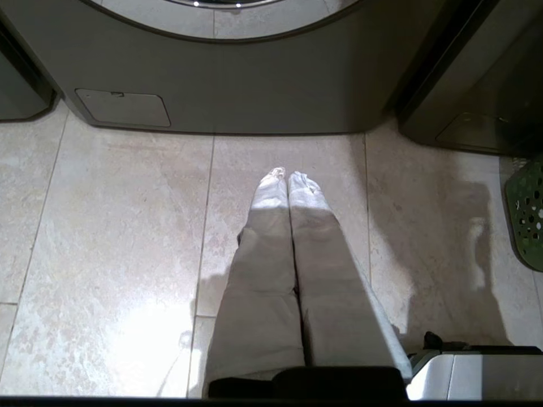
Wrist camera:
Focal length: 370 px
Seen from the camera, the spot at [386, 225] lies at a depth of 0.767 m.
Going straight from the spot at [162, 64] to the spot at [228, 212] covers 0.307 m.
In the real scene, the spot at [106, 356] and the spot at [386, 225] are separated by 0.592 m, point to point.
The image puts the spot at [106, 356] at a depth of 0.653 m.
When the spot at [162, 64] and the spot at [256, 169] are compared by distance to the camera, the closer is the spot at [162, 64].
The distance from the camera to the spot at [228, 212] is 0.755 m.
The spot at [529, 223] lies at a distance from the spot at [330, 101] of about 0.435 m.
